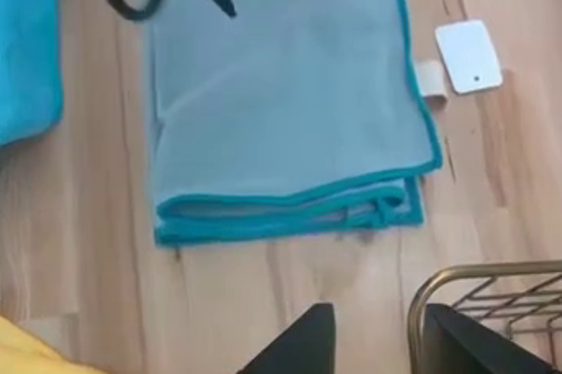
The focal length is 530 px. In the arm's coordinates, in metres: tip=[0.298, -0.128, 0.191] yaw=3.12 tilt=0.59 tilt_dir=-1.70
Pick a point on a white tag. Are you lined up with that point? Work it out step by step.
White tag: at (469, 54)
Where the gripper would land: (321, 342)
Gap right in the image: about 0.095 m
Gap up in the image: about 0.187 m
Image right, in the arm's axes = (cos(yaw), sin(yaw)) = (cos(3.12), sin(3.12)) = (-1.000, 0.022)
Image up, in the arm's axes = (-sin(yaw), cos(yaw)) = (-0.022, -1.000)
Move = gap right * image right + gap up * image up = 0.095 * (-1.000, 0.022) + 0.187 * (-0.022, -1.000) = (-0.099, -0.185) m
Goal = tip + move = (0.298, -0.128) + (-0.099, -0.185) = (0.199, -0.313) m
Distance to move = sqrt((-0.099)^2 + (-0.185)^2) = 0.210 m
Lined up (within 0.02 m)? 0.210 >= 0.02, so no
